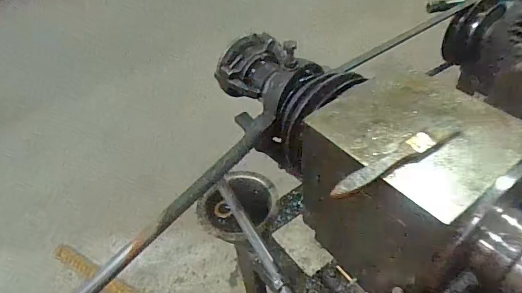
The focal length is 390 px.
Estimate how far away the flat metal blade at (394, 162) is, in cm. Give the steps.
Edges: (330, 196), (448, 130)
Real size ≈ 12.3 cm
Size in pixels = √((448 - 330)² + (196 - 130)²) = 135 px
Depth = focal length · real size / size in pixels = 390 · 12.3 / 135 = 35.5 cm
